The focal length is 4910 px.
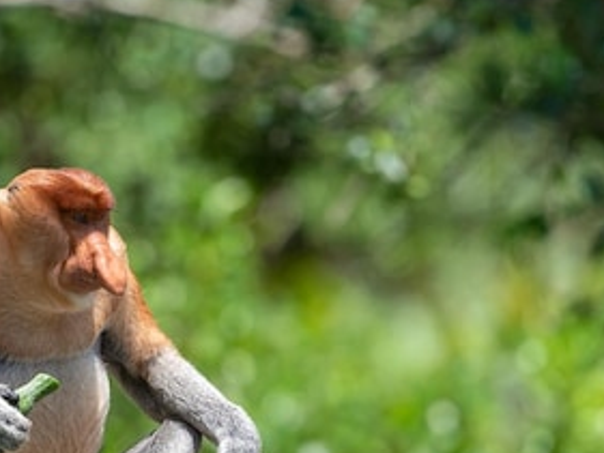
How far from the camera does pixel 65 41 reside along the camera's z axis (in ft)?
74.7

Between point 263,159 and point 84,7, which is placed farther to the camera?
point 263,159

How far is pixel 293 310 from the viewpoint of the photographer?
87.7ft

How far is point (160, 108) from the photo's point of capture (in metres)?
23.8

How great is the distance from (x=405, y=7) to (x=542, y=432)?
172cm

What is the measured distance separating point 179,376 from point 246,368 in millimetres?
10040

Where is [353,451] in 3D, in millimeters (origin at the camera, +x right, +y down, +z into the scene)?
(204, 891, 19378)

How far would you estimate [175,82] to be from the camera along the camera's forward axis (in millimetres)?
23783

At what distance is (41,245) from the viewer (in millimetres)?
8525

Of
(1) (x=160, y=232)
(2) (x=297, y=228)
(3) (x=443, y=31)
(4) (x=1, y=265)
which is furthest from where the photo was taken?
(2) (x=297, y=228)

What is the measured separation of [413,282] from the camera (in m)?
38.2

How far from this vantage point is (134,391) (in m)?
9.39

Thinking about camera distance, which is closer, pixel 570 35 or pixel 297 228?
pixel 570 35

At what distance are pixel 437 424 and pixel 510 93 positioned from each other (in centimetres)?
241

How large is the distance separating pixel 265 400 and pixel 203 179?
2586 mm

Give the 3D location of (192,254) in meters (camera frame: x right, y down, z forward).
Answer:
(-0.43, 0.11, 19.28)

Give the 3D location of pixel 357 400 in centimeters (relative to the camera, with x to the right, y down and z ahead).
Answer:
(23, 71, 2015)

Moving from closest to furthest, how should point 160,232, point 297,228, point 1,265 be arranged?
1. point 1,265
2. point 160,232
3. point 297,228

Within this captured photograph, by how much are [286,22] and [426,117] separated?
671cm

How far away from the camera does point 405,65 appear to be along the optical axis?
57.1 feet

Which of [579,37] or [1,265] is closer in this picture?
[1,265]

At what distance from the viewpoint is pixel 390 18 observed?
19.5m

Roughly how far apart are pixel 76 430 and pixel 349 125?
8.50 m
